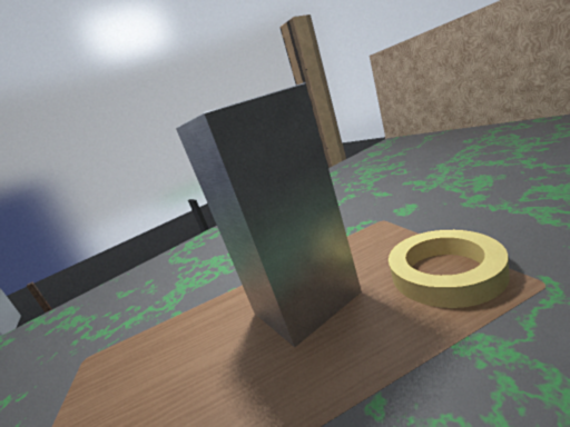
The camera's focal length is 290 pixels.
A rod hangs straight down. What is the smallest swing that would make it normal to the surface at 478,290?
90°

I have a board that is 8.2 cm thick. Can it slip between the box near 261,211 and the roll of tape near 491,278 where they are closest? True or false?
False

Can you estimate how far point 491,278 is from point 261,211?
21.7 cm

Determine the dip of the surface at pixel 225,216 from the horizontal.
90°

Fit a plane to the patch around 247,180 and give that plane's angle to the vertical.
0°

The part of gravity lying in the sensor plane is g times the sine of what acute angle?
71°

